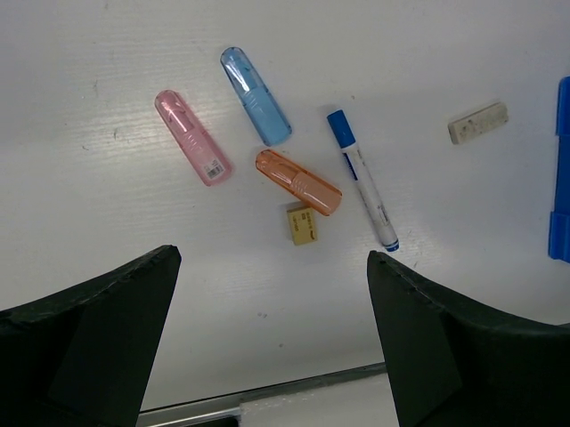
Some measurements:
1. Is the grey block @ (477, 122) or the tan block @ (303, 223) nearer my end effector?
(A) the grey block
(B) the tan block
(B)
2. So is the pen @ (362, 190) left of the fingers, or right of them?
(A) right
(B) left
(A)
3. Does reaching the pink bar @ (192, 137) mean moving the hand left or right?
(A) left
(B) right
(A)
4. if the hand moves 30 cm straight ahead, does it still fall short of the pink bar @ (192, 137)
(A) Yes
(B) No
(B)
